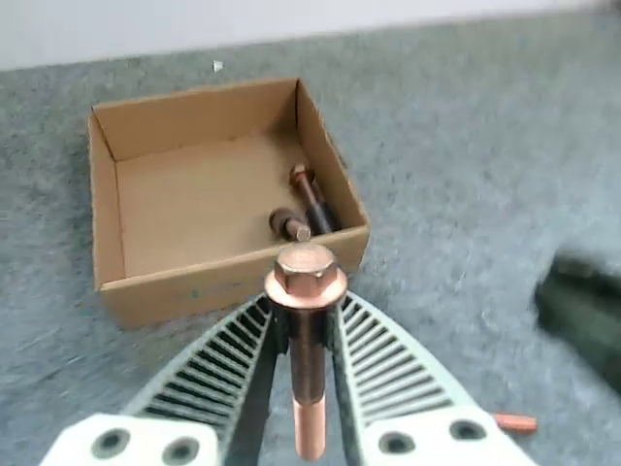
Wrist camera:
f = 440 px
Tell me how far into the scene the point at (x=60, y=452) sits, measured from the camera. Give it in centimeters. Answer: 6.9 cm.
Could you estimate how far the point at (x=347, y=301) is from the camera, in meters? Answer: 0.119 m.
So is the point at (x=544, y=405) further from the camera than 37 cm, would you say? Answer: No.
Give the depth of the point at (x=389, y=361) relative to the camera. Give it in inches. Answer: 3.7 in.
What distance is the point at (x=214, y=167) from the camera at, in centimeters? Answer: 34.3 cm.
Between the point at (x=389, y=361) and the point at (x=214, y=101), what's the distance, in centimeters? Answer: 27.7 cm.
